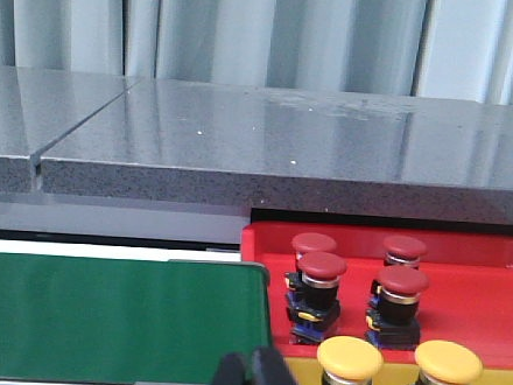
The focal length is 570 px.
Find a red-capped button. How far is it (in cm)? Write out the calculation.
Pixel: (400, 280)
Endpoints: (379, 272), (425, 288)
Size in the image = √((425 - 379)² + (288 - 272)²) = 49 px
Actual size ≈ 3.5 cm
Distance = focal length × actual size / size in the image = 570 × 3.5 / 49 = 40.7 cm
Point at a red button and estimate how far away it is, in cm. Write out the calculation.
Pixel: (403, 246)
Endpoints: (385, 246), (426, 246)
Size in the image = 426 - 385 = 41 px
Actual size ≈ 3.4 cm
Distance = focal length × actual size / size in the image = 570 × 3.4 / 41 = 47.3 cm
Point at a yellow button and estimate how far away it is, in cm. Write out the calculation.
Pixel: (349, 357)
Endpoints: (320, 346), (378, 369)
Size in the image = √((378 - 320)² + (369 - 346)²) = 62 px
Actual size ≈ 3.6 cm
Distance = focal length × actual size / size in the image = 570 × 3.6 / 62 = 33.1 cm
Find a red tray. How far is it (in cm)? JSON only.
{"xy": [501, 298], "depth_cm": 56.7}
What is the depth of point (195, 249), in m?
0.643
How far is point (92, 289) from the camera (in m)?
0.394
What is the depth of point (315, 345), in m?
0.455
